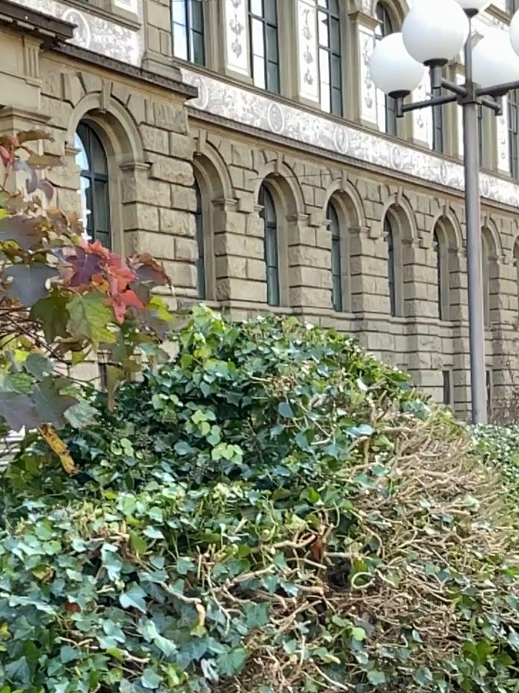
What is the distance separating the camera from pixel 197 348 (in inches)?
161

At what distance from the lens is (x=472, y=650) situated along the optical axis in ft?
12.8

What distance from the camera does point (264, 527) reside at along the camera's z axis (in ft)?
10.3

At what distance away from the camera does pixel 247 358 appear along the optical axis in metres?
4.04

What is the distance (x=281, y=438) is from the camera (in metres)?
3.79

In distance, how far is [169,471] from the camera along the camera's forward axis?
11.1 ft

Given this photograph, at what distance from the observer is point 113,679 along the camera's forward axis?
2.56 metres

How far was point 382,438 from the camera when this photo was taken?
13.3 ft

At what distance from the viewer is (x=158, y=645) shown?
270 centimetres
